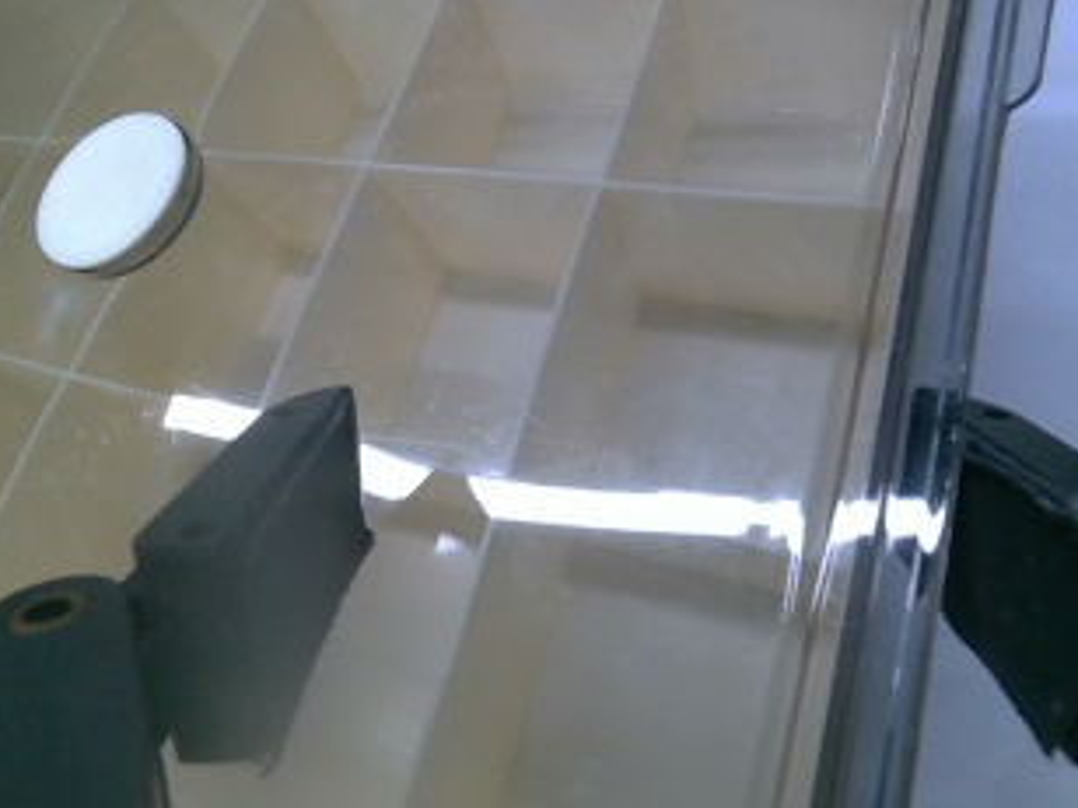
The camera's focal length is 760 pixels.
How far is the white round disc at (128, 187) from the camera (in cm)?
14.4
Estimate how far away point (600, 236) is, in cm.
15.9
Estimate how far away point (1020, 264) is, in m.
0.17
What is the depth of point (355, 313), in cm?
17.9
